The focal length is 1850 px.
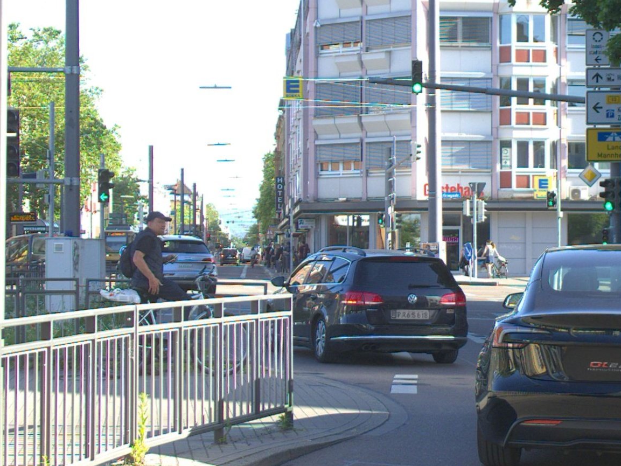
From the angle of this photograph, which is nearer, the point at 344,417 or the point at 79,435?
the point at 79,435

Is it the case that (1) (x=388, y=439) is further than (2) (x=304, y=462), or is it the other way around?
(1) (x=388, y=439)

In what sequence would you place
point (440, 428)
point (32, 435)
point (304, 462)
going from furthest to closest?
point (440, 428) > point (304, 462) > point (32, 435)

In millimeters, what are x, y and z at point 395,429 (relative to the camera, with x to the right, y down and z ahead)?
(658, 1516, 14295)

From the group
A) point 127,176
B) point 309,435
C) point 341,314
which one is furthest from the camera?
point 127,176

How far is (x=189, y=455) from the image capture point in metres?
12.0

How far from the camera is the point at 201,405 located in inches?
462

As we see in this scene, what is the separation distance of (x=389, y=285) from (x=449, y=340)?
972 mm

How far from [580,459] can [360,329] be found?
36.8 ft

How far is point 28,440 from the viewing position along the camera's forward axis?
9.16 m

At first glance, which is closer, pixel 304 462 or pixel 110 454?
pixel 110 454

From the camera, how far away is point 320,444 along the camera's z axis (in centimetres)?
1301

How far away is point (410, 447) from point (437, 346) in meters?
8.79

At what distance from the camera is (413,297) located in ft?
71.6

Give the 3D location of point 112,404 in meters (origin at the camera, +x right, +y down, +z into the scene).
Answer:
(-1.11, 0.96, 10.36)

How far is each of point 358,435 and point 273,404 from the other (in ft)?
3.30

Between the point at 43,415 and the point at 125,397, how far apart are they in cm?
136

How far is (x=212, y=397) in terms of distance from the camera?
39.3 ft

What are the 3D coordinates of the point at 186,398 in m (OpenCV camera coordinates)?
(-0.78, 1.04, 11.62)

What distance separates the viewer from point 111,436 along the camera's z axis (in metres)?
10.3

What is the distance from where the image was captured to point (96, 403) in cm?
1013

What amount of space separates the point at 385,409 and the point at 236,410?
3.95 m

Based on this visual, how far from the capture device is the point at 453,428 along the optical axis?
14758 mm
